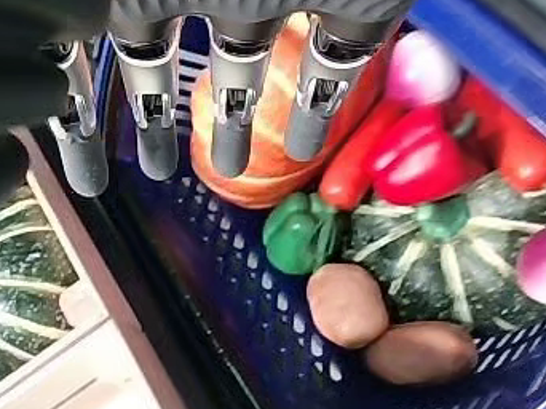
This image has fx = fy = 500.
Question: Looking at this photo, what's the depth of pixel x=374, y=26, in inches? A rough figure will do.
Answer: Around 5 inches.

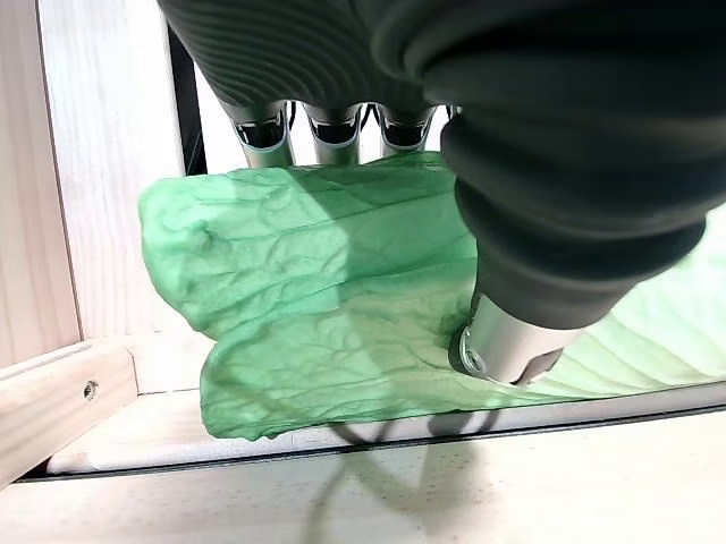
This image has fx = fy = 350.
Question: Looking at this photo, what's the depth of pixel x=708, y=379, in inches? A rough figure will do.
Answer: Around 5 inches.

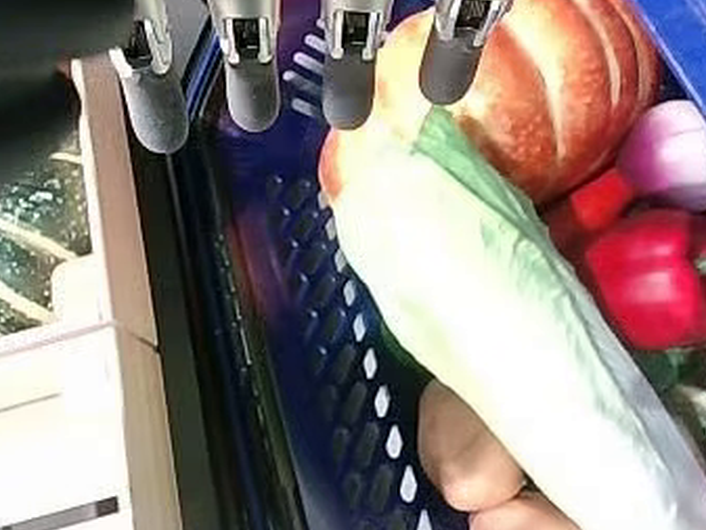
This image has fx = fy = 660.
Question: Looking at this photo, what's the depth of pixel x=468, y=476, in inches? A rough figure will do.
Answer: Around 19 inches.

